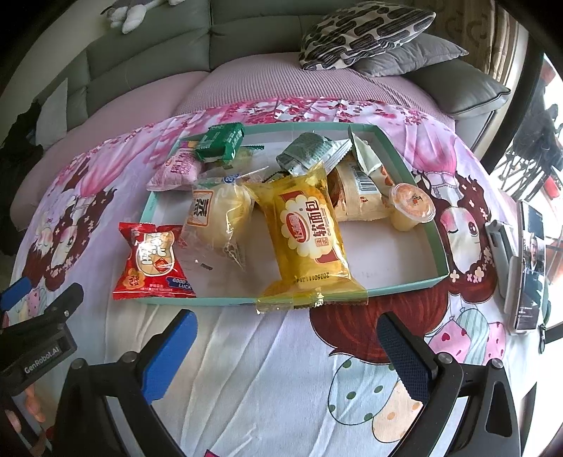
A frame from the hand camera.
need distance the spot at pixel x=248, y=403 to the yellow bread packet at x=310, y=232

About 5.4 in

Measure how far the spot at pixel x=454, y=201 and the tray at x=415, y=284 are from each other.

About 6.4 in

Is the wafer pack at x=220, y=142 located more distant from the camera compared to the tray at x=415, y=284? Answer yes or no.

Yes

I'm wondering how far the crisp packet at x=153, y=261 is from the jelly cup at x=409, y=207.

About 8.8 in

